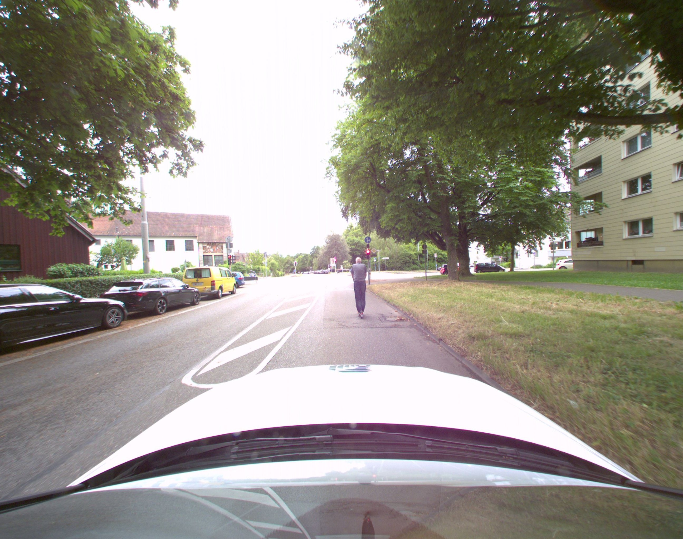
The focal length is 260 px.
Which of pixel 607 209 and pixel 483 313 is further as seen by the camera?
pixel 607 209

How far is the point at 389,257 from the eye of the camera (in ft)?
182

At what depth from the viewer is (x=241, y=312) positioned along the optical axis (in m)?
9.70

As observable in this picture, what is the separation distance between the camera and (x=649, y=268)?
1553cm

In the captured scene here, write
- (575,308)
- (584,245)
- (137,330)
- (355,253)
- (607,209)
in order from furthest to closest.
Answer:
(355,253) → (584,245) → (607,209) → (137,330) → (575,308)

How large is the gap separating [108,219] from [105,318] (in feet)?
15.4

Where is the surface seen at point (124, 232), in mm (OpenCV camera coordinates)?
(-40538, -6385, 46707)

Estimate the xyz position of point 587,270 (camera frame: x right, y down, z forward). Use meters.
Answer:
(17.57, 0.18, 18.61)

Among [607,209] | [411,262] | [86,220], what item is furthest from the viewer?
[411,262]

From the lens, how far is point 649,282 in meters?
10.1

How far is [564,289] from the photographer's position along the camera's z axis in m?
9.81

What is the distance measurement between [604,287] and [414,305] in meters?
7.62

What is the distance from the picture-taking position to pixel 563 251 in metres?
42.2

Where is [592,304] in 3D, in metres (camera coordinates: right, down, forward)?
(6.08, 0.90, 6.31)

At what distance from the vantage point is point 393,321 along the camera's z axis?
292 inches

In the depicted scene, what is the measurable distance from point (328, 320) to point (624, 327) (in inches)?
247

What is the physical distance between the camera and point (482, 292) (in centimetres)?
967

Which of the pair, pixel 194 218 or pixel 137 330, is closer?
pixel 137 330

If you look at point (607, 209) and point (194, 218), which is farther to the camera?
point (194, 218)

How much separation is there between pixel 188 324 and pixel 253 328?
2.56 m

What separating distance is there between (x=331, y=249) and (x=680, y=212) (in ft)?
201

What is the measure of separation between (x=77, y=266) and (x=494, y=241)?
3070cm

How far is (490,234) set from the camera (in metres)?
23.2
